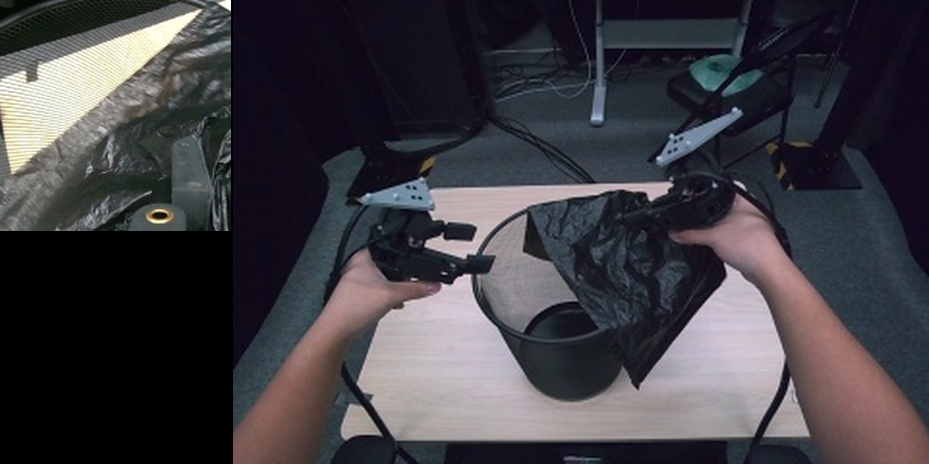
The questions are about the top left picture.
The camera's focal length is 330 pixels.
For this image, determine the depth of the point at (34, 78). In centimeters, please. 63.3 cm
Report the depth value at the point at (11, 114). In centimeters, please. 58.9 cm
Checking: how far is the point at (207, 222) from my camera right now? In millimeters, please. 75 mm
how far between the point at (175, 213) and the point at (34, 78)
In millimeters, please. 591 mm
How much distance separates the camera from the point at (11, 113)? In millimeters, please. 593 mm
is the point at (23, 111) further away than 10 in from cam yes
